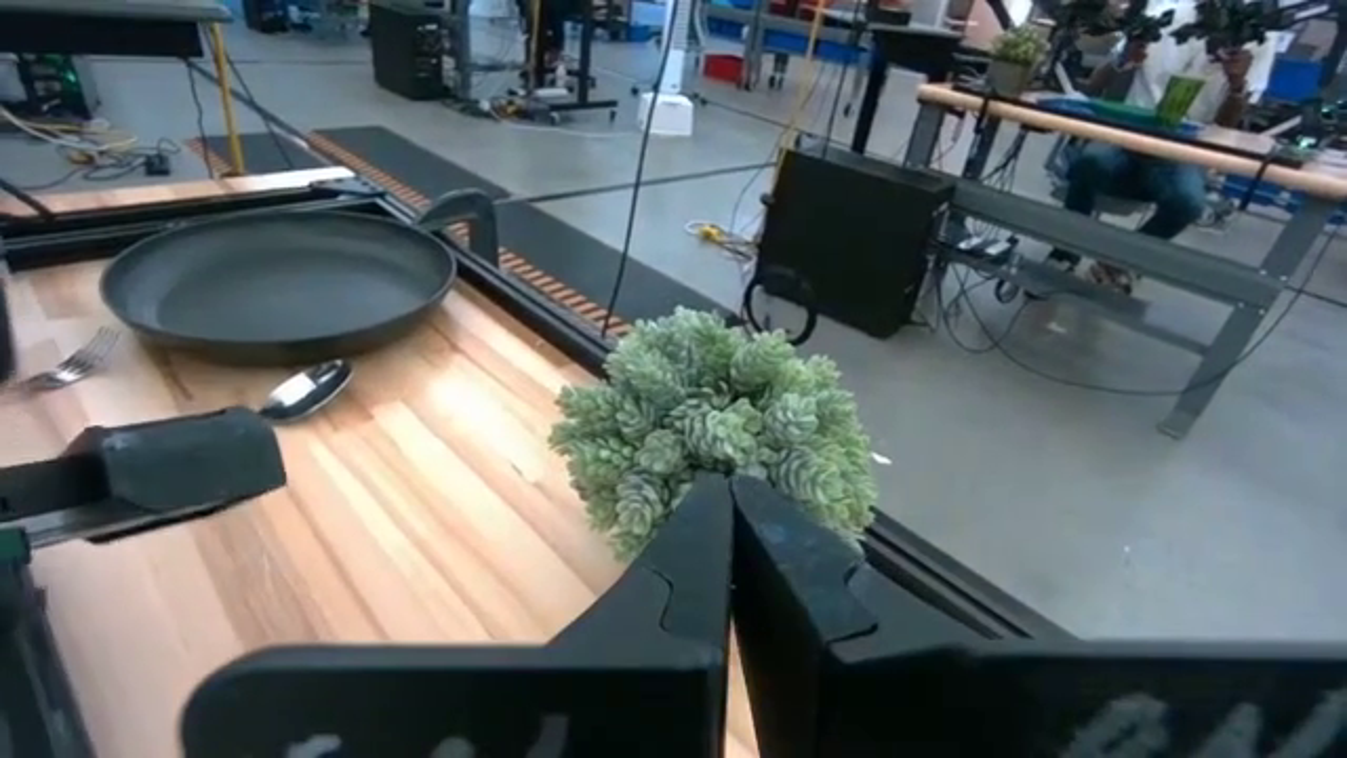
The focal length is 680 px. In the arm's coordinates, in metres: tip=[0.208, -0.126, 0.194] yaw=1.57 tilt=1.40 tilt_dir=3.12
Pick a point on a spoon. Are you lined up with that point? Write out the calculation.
Spoon: at (316, 386)
Spot straight below the gripper: below the image
Offset right in the image ≈ -0.222 m
Offset up in the image ≈ 0.301 m
Image right, in the arm's axes = (cos(yaw), sin(yaw)) = (cos(1.57), sin(1.57)) = (0.001, 1.000)
Image up, in the arm's axes = (-sin(yaw), cos(yaw)) = (-1.000, 0.001)
Move = offset right × image right + offset up × image up = -0.222 × (0.001, 1.000) + 0.301 × (-1.000, 0.001) = (-0.301, -0.222) m
New position = tip + move = (0.208, -0.126) + (-0.301, -0.222) = (-0.093, -0.348) m
Length of the move = √((-0.301)² + (-0.222)²) = 0.374 m
Lined up (within 0.02 m)? 0.374 ≥ 0.02, so no
